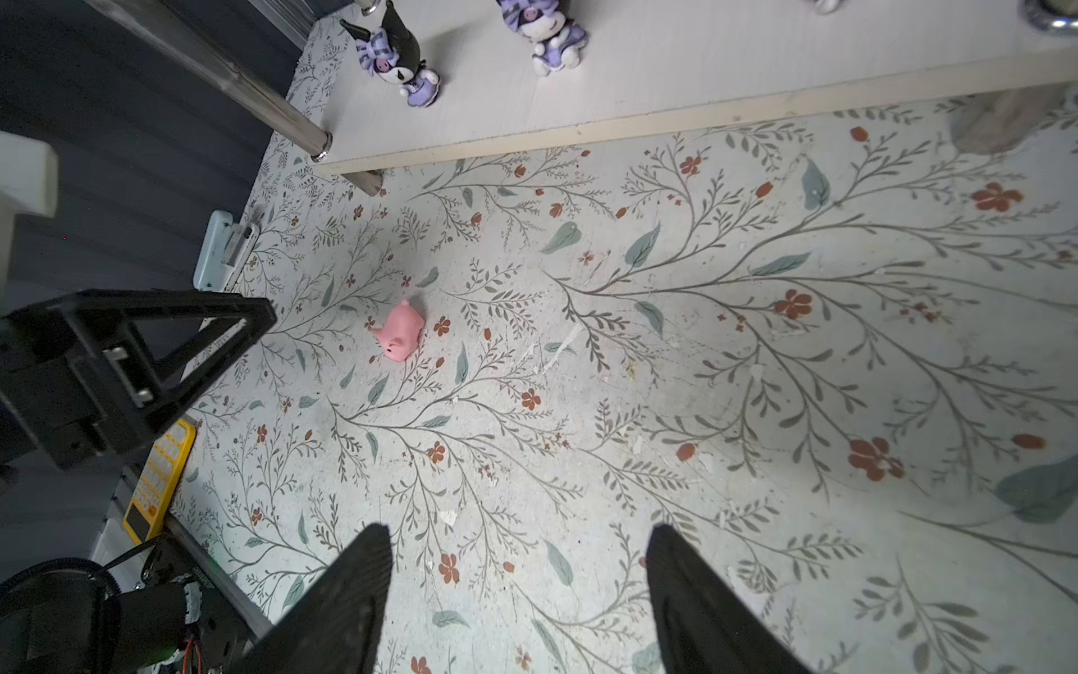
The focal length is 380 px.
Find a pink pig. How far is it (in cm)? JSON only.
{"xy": [398, 338], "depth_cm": 31.2}
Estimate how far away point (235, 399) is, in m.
0.453
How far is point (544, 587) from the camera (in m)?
0.228
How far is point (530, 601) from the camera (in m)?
0.230
